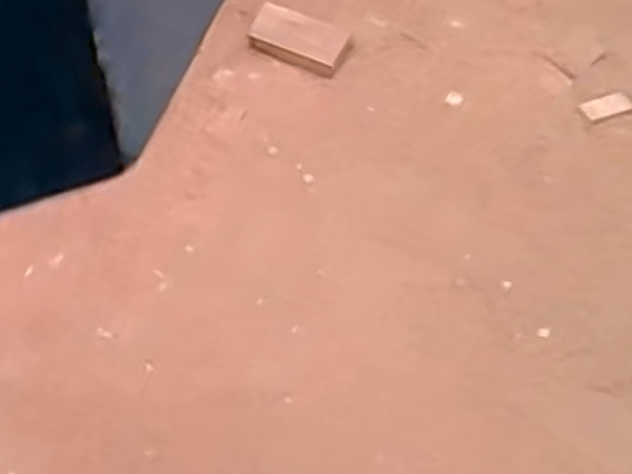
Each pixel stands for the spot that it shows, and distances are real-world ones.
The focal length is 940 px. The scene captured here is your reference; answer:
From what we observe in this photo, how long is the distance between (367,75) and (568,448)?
0.52 m

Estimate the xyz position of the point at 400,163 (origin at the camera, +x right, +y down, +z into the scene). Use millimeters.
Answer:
(99, -87, 1098)

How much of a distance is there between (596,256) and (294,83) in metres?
0.43

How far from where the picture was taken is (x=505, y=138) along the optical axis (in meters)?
1.09

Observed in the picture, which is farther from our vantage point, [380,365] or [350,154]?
[350,154]

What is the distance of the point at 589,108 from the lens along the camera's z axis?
1084 millimetres

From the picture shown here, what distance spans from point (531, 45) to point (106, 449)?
2.245 feet

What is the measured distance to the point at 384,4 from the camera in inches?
47.95

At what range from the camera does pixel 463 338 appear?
0.93 metres

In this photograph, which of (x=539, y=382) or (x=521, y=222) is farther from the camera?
(x=521, y=222)

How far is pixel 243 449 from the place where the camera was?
89.0 cm

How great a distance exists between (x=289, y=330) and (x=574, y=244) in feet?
1.04

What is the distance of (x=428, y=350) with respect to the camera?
92.9 centimetres

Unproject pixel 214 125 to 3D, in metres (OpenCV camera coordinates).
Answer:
(-0.122, -0.136, 1.133)

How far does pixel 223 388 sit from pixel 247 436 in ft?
0.21

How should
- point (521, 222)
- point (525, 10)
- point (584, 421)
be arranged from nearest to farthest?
point (584, 421) < point (521, 222) < point (525, 10)

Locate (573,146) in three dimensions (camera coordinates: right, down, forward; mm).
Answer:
(293, -103, 1063)

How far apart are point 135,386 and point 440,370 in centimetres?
30.5

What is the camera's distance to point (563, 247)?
0.99 m

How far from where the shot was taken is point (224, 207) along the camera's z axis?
3.509 ft

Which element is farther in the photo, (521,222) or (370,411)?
(521,222)

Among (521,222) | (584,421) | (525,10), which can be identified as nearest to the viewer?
(584,421)

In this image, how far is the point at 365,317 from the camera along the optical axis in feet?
3.17
